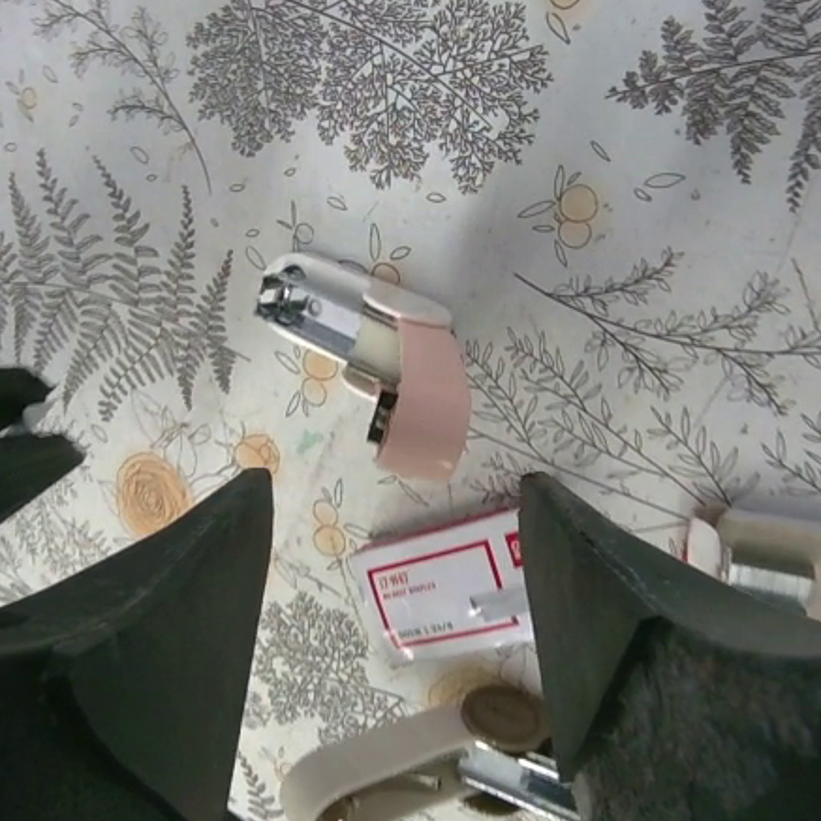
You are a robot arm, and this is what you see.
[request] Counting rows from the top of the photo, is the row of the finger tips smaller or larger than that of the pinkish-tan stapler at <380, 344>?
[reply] larger
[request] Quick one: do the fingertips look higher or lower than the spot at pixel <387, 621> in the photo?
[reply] higher
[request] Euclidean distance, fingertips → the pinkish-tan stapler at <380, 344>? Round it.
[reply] 6 centimetres
